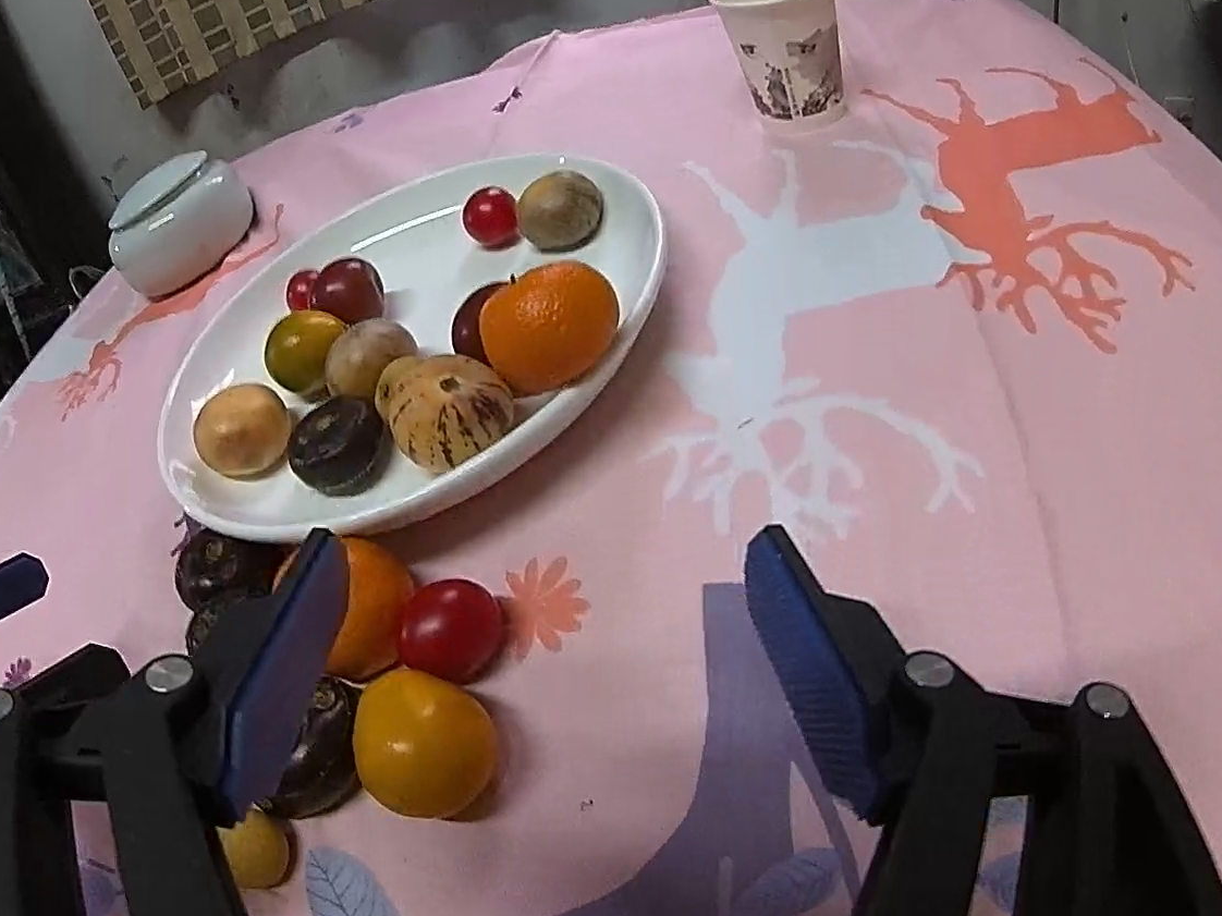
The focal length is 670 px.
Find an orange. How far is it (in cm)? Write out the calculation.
Pixel: (550, 325)
Opposite edges: (491, 366), (609, 284)
Size in the image = √((609 - 491)² + (366 - 284)²) = 144 px
Actual size ≈ 4.5 cm
Distance = focal length · actual size / size in the image = 670 · 4.5 / 144 = 20.9 cm
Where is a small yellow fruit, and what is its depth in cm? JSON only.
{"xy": [260, 855], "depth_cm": 13.8}
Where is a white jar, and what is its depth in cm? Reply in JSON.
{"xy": [187, 211], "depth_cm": 47.7}
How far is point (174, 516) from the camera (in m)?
0.289
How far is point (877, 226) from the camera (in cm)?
25.9
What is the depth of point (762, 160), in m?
0.330
